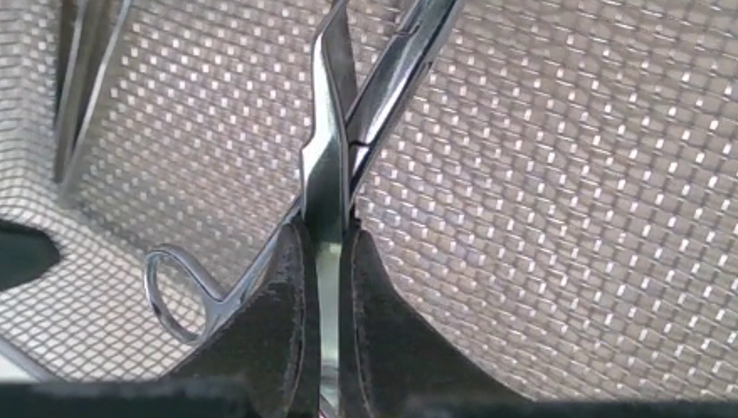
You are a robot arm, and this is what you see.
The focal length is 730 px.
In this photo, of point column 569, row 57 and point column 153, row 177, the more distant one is point column 153, row 177.
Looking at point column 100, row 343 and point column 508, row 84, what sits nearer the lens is point column 508, row 84.
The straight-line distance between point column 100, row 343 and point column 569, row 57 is 26.5 cm.
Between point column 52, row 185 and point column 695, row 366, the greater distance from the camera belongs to point column 52, row 185.
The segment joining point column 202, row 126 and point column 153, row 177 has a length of 3.9 cm.
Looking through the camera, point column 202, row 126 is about 27.1 cm away.
